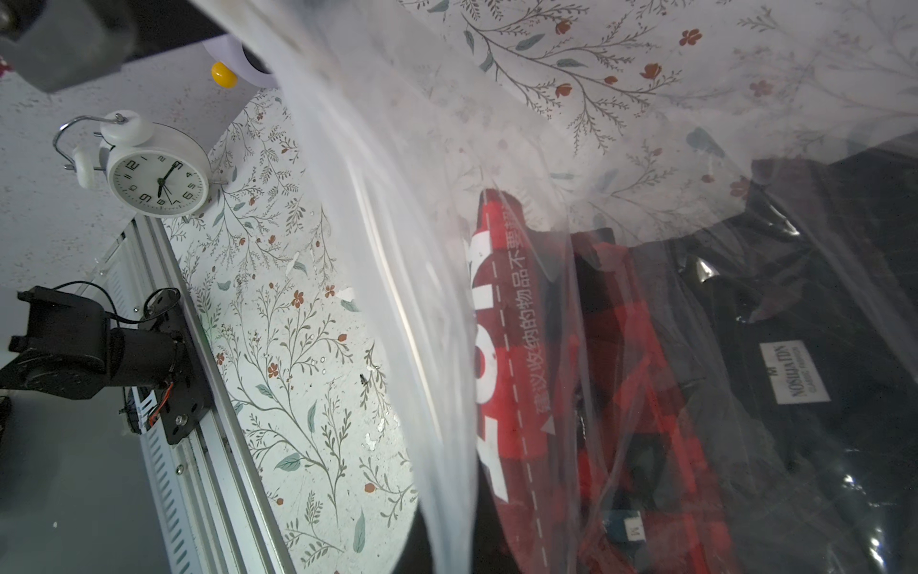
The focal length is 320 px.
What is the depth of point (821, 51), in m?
0.243
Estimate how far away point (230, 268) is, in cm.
43.5
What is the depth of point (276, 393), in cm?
35.1
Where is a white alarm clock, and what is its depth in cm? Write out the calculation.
Location: (154, 164)
Edges: (117, 198), (151, 122)
Apparent size = √((151 − 117)² + (198 − 122)²) = 83 px
Real size ≈ 10.9 cm
Depth = focal length × real size ÷ apparent size = 320 × 10.9 ÷ 83 = 42.0 cm
